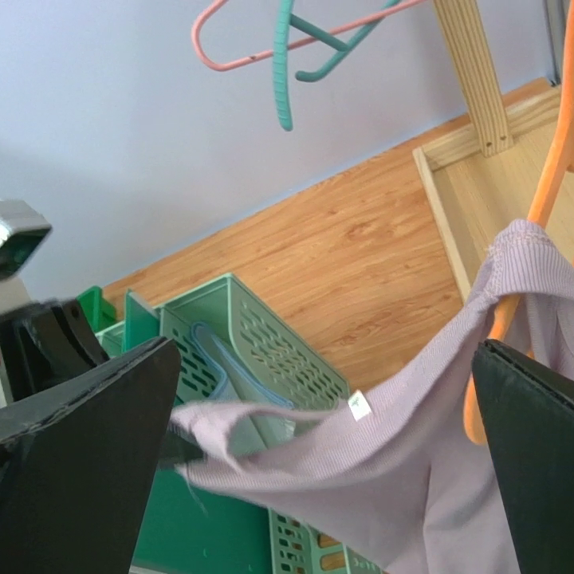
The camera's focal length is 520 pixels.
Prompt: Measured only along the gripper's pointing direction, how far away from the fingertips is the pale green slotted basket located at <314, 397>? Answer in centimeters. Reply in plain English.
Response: It's 18 cm.

